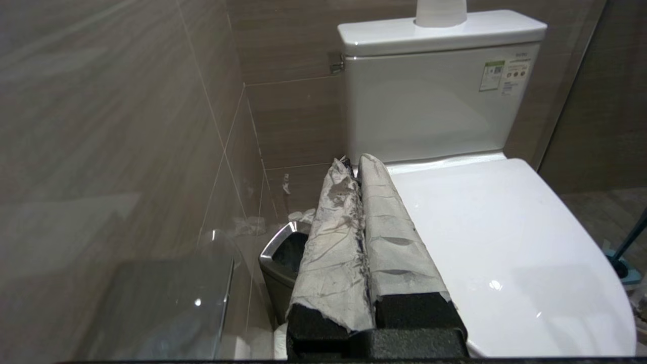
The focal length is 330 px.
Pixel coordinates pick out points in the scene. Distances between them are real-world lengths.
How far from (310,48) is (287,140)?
0.314 m

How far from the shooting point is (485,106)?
2.443 feet

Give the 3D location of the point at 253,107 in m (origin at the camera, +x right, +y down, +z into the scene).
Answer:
(-0.216, -0.258, 1.027)

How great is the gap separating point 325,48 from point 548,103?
2.254 ft

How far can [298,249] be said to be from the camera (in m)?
0.945

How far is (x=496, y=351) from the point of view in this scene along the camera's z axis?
1.519 feet

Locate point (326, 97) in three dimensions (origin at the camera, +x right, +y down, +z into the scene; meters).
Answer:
(0.012, -0.288, 1.026)

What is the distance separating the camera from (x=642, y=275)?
0.817 m

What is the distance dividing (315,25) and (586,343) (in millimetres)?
877

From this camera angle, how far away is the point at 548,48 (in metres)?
0.901

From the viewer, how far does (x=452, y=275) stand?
55.2 centimetres

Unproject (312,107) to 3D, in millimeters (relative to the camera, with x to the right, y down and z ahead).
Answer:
(-33, -261, 1047)

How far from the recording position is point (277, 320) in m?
0.990

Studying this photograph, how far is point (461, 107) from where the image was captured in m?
0.742

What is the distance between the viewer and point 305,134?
111.1 cm
